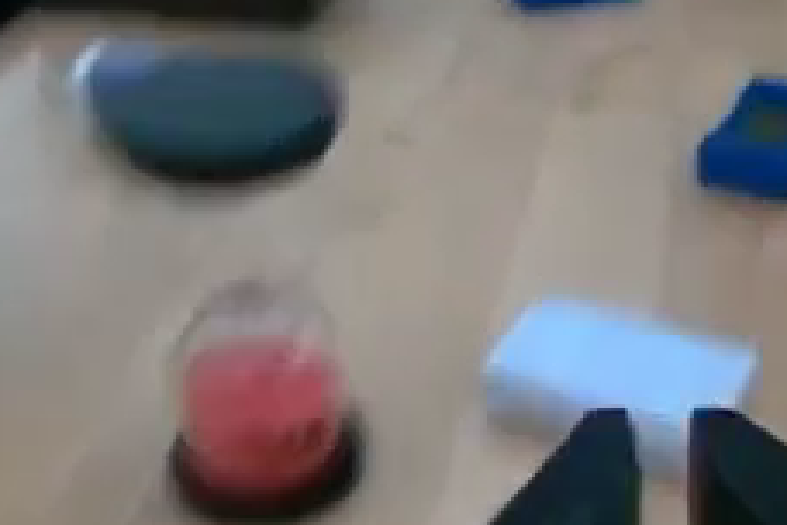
Is more or less of the white block located at (585,357) found on the photo's right half than on its left half?
[A] more
[B] less
A
Trimming one side off the image so that the red-sand hourglass is cut out, which side goes, the left or right?
[A] left
[B] right
A
If you stuck a marker halfway between the white block located at (585,357) and the red-sand hourglass, which side of the marker would the red-sand hourglass be on, left or right?
[A] left
[B] right
A
Going from the top of the image toward the bottom, which do you get to later: the white block located at (585,357) or the red-sand hourglass?
[A] the red-sand hourglass
[B] the white block
A
